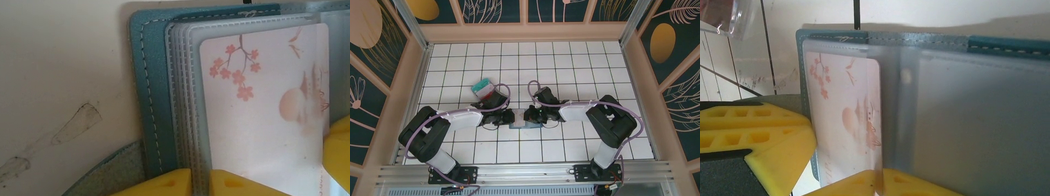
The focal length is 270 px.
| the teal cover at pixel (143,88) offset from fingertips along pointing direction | 0.5 cm |
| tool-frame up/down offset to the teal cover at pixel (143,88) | 3.4 cm up |
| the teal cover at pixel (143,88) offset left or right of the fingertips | 1.8 cm left |
